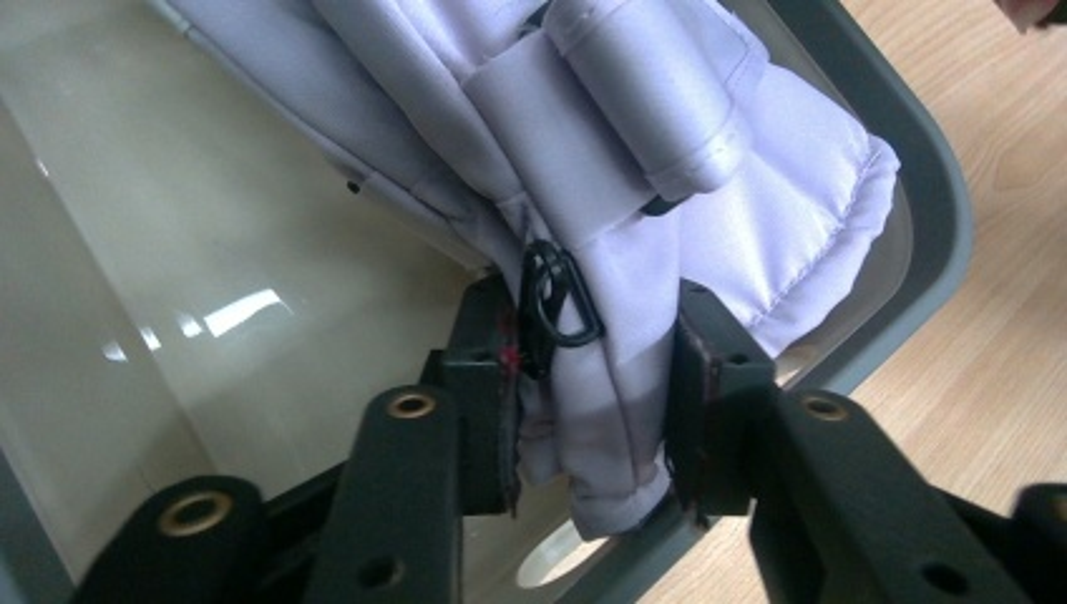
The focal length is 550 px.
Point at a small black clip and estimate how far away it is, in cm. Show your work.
Location: (554, 283)
Opposite edges: (518, 318), (586, 290)
Apparent span = sqrt((586 - 518)^2 + (318 - 290)^2) = 74 px
True span ≈ 1.2 cm
Depth = focal length * true span / apparent span = 550 * 1.2 / 74 = 8.9 cm
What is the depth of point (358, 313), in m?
0.17
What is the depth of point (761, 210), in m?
0.11
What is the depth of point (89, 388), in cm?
14.2
